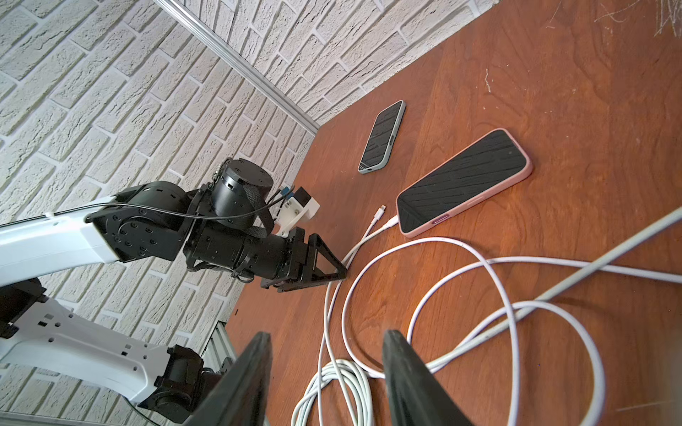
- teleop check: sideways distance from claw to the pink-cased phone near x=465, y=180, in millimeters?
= right 159
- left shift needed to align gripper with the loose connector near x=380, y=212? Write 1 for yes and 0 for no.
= 0
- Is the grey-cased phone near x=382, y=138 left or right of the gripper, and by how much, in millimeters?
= right 102
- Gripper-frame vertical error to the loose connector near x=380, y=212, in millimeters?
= down 87
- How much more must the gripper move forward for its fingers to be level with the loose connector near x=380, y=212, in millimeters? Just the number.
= 278
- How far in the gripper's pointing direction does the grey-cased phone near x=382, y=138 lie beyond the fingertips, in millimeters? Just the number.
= 429
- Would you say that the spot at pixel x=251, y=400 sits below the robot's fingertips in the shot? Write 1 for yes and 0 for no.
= 1
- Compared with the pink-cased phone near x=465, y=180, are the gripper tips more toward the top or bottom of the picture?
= bottom
